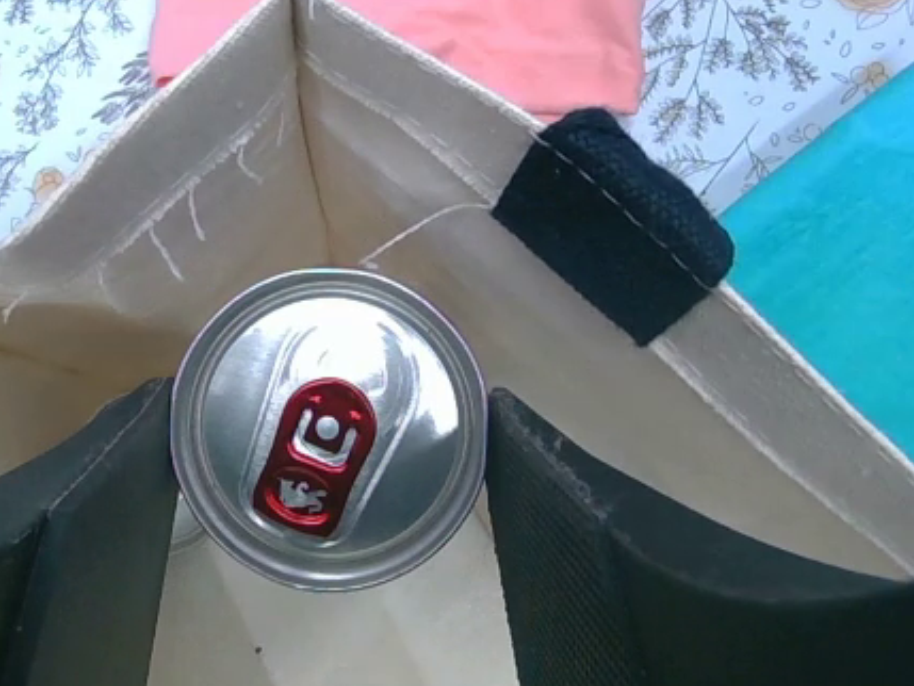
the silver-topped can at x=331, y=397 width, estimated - 0.050 m
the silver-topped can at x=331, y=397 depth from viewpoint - 0.133 m
